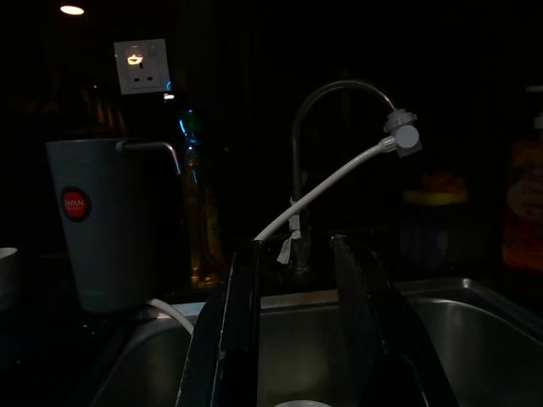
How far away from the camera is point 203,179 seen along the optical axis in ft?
1.71

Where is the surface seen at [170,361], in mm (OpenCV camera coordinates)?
(-133, 216, 454)

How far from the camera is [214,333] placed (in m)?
0.07

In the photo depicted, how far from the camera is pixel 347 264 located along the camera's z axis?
9.3 centimetres

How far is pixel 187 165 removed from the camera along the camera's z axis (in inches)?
19.93

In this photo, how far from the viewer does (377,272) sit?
0.277ft

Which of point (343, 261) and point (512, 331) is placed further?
point (512, 331)

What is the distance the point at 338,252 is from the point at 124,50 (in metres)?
0.55

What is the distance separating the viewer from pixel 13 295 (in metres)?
0.52

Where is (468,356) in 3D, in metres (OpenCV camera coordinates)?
(0.249, 0.198, 0.430)

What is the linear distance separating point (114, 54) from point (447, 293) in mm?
621

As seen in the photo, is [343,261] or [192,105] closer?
[343,261]

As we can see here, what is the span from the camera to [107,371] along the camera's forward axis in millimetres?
376

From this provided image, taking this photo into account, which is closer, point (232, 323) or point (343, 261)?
point (232, 323)

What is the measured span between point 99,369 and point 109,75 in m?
0.42

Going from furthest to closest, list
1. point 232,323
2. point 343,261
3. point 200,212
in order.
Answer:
point 200,212 → point 343,261 → point 232,323

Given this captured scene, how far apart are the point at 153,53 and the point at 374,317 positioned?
56.6cm

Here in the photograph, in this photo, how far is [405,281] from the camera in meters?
0.51

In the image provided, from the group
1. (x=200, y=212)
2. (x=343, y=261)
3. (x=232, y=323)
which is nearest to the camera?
(x=232, y=323)

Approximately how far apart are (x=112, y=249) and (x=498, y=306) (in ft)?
1.69

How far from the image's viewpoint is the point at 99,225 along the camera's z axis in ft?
1.45

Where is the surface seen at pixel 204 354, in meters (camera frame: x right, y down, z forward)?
(-0.013, 0.029, 0.064)

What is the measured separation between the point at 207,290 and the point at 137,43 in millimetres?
398
